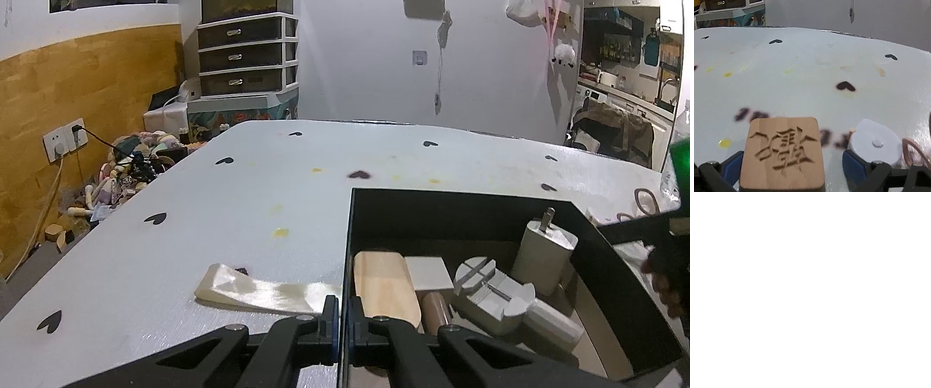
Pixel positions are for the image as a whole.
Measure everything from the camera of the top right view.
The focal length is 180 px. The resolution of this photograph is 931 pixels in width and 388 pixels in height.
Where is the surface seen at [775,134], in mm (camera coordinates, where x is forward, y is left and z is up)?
(154, 32, -33)

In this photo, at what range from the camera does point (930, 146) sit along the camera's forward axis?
16.8 centimetres

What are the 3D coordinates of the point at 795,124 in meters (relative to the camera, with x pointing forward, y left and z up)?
(0.165, 0.015, -0.026)

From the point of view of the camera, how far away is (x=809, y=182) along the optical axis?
4.69 inches

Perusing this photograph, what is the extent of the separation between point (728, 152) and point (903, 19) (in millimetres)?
1010

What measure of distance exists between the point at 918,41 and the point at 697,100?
1040 mm

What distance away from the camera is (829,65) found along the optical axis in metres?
0.309

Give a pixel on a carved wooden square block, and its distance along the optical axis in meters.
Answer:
[783, 154], 0.140 meters

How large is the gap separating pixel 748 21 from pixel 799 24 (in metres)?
0.303

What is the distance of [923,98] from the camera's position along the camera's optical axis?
0.242 meters

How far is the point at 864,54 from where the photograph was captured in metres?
0.358

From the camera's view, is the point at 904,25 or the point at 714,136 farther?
the point at 904,25

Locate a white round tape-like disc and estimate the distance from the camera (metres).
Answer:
(875, 144), 0.152 metres

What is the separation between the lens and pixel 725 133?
17.7cm

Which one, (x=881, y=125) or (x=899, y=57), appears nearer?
(x=881, y=125)

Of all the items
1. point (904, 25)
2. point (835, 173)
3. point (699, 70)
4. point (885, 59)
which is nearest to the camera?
point (835, 173)

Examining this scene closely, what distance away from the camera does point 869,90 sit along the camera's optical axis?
9.89 inches

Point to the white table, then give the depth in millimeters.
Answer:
[792,65], 307 millimeters

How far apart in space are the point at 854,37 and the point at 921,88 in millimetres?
228

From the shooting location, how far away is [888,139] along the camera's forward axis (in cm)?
15.8
